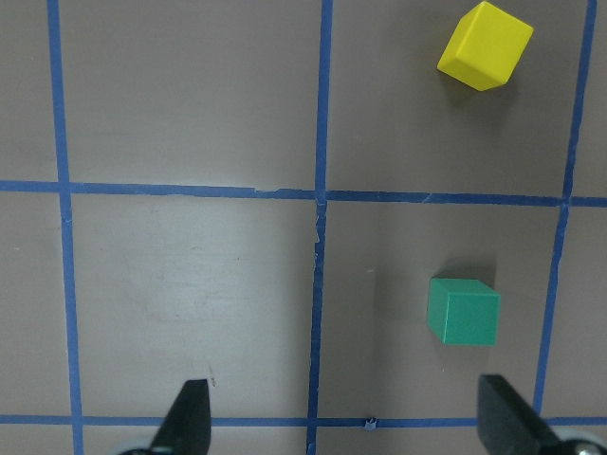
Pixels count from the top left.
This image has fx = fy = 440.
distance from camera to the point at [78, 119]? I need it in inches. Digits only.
15.9
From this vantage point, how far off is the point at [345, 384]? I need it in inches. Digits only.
18.1
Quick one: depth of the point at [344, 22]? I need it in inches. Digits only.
15.7
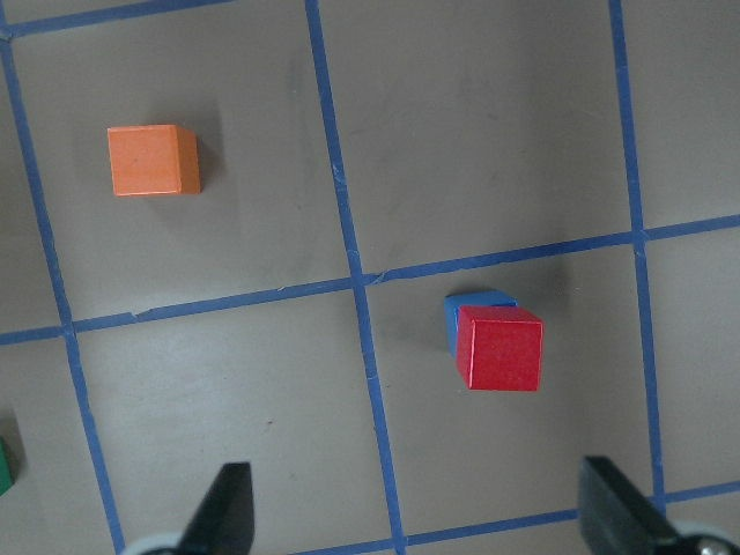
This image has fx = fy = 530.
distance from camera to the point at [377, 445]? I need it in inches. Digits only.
18.4
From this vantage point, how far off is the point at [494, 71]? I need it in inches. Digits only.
16.8
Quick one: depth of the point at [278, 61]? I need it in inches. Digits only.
16.6
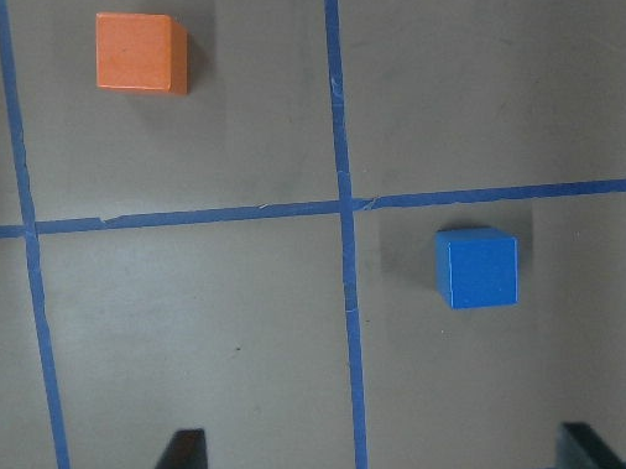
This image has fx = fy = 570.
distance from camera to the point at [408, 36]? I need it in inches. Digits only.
16.7
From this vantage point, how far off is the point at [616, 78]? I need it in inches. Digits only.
16.7
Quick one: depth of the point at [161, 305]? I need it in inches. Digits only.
18.2
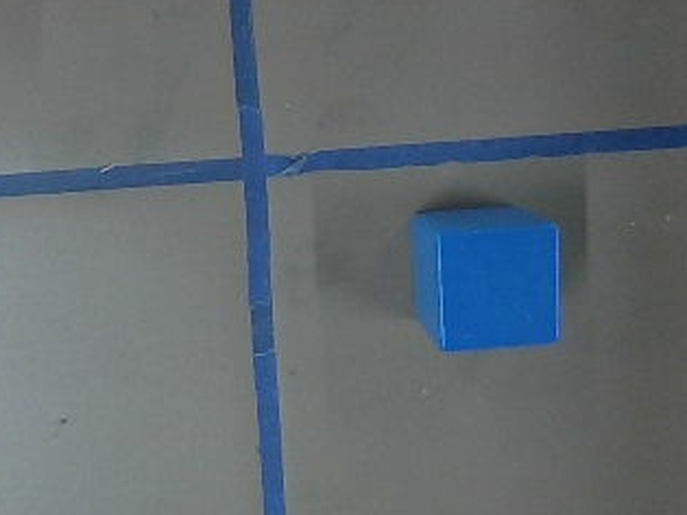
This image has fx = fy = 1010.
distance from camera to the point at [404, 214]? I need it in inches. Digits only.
17.8
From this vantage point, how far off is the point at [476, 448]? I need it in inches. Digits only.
18.8
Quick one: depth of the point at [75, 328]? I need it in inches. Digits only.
17.5
